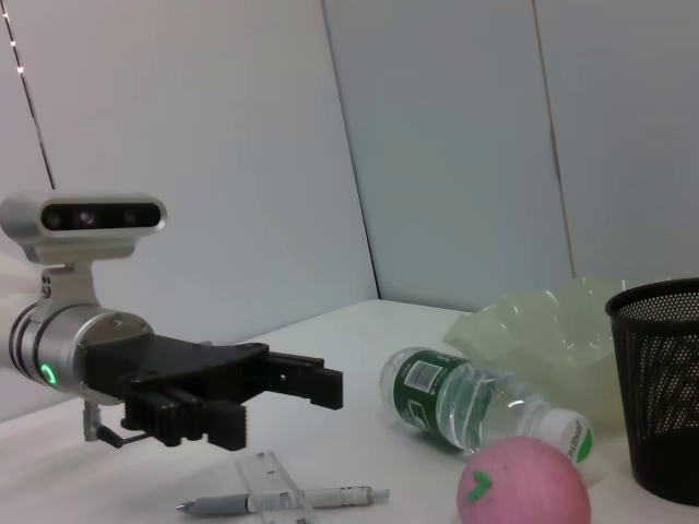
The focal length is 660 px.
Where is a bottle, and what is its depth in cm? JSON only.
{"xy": [472, 404], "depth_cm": 42.5}
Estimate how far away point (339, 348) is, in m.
0.788
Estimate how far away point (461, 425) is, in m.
0.429
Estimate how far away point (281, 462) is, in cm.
50.8
